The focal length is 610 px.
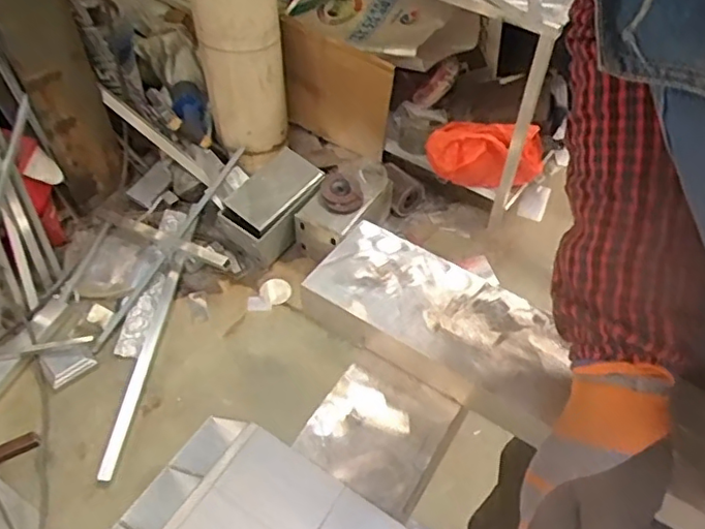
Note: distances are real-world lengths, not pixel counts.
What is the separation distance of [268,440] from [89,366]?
1040 mm

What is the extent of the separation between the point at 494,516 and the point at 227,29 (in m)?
1.12

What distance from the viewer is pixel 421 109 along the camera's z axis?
65.32 inches

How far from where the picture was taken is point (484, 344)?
1.653 ft

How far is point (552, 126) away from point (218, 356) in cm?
105.2

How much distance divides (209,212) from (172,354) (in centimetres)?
40.7

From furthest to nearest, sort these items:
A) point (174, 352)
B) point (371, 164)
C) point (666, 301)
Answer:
1. point (371, 164)
2. point (174, 352)
3. point (666, 301)

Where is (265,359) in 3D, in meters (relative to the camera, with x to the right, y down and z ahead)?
(-0.196, 0.212, 1.369)

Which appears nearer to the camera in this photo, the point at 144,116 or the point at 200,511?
the point at 200,511

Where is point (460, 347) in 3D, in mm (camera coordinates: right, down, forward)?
(89, 69, 504)

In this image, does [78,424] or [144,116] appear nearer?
[78,424]

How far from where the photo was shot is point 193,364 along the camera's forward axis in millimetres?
1353

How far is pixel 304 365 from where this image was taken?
1.36 m

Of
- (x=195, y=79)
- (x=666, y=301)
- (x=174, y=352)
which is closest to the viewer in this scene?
(x=666, y=301)

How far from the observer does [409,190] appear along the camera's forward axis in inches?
62.32

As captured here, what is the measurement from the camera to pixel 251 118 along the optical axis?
60.73 inches

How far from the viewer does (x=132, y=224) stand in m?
1.56

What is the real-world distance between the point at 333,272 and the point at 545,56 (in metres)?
0.91

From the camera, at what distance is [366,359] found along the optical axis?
545 millimetres

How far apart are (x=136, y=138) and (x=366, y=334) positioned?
1298 mm

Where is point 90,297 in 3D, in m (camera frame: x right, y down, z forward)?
(-0.622, 0.077, 1.446)

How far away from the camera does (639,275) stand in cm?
38.0

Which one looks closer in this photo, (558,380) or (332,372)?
(558,380)
